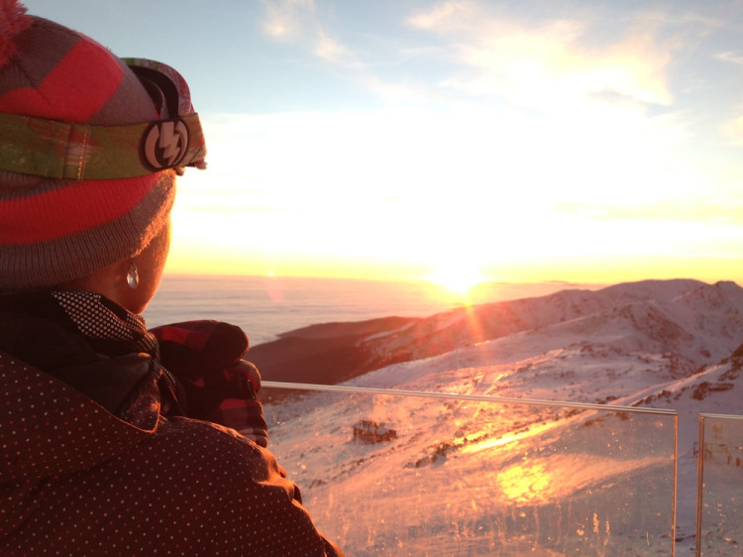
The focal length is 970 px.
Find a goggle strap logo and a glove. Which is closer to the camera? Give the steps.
Goggle strap logo: pixel (164, 144), depth ≈ 87.2 cm
Glove: pixel (214, 375), depth ≈ 102.7 cm
Depths: 87.2 < 102.7
Closer to the camera: goggle strap logo
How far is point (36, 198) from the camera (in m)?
0.81
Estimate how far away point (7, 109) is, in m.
0.81
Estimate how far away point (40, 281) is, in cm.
82.8
